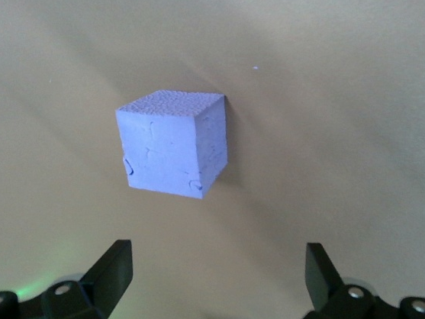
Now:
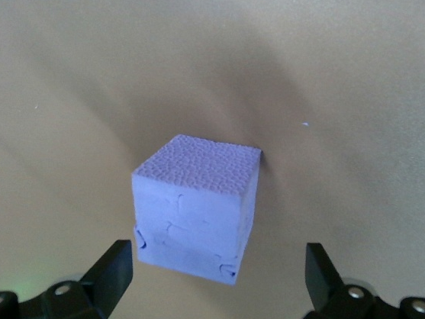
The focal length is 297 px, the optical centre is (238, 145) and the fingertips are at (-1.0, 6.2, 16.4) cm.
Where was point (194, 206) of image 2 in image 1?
[162, 130]
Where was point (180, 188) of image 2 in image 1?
[150, 117]
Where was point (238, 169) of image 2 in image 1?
[199, 104]
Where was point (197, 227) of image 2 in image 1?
[167, 148]
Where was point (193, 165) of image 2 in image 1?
[164, 104]
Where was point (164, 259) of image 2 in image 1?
[148, 181]
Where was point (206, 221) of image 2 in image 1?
[172, 142]
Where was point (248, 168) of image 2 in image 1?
[207, 103]
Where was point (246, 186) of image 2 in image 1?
[203, 114]
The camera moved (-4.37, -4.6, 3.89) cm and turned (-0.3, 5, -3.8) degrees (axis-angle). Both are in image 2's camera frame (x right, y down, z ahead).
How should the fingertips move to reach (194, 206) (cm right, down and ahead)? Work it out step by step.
Same point in image 1: (162, 130)
Lens distortion: small
Without the rotation = (162, 130) rotated by (0.3, -5, 3.8) degrees = (135, 122)
Parallax in y = 122 - 206 = -84 px
Pixels from centre = 122 - 145 = -23 px
Depth = (focal length · move down - pixels from centre · move ahead) / parallax = (297 · (-4.6) - (-23) · 3.89) / (-84) = (-1366.2 - (-89.47)) / (-84) = -1276.73 / (-84) = 15.2 cm
Right of the camera = (x - centre x) · depth / focal length = (194 - 238) · 15.2 / 297 = -2.3 cm
Down from the camera = (y - centre y) · depth / focal length = (206 - 145) · 15.2 / 297 = 3.1 cm
Offset = (right, down, depth) - fingertips = (-2.3, 3.1, 15.2) - (-1.0, 6.2, 16.4) = (-1.3, -3.1, -1.2) cm
Between the fingers? no
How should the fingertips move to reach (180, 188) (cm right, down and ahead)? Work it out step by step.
Same point in image 1: (150, 117)
Lens distortion: small
Without the rotation = (150, 117) rotated by (0.3, -5, 3.8) degrees = (123, 108)
Parallax in y = 108 - 188 = -80 px
Pixels from centre = 108 - 145 = -37 px
Depth = (focal length · move down - pixels from centre · move ahead) / parallax = (297 · (-4.6) - (-37) · 3.89) / (-80) = (-1366.2 - (-143.93)) / (-80) = -1222.27 / (-80) = 15.3 cm
Right of the camera = (x - centre x) · depth / focal length = (180 - 238) · 15.3 / 297 = -3.0 cm
Down from the camera = (y - centre y) · depth / focal length = (188 - 145) · 15.3 / 297 = 2.2 cm
Offset = (right, down, depth) - fingertips = (-3.0, 2.2, 15.3) - (-1.0, 6.2, 16.4) = (-2.0, -4.0, -1.1) cm
Between the fingers? no
